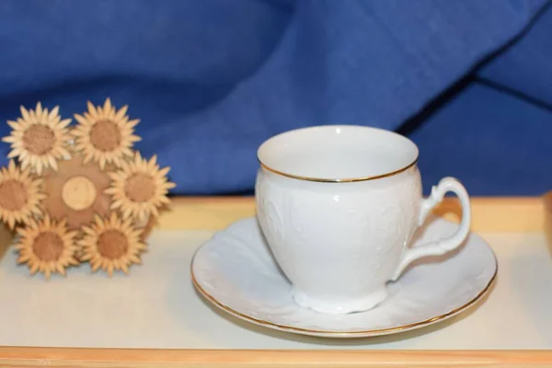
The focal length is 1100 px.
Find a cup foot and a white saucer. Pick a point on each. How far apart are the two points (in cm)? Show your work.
Cup foot: pixel (339, 303), depth ≈ 53.1 cm
White saucer: pixel (404, 309), depth ≈ 53.1 cm
Difference in the image plane ≈ 3.1 cm
Depth difference = 53.1 - 53.1 = 0.0 cm
Distance = sqrt(difference in the image plane^2 + depth difference^2) = sqrt(3.1^2 + 0.0^2) = 3.1 cm
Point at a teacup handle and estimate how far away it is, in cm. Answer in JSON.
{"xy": [423, 215], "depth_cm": 54.0}
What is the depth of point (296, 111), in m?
0.687
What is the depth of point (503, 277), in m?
0.572
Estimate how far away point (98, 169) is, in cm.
60.1
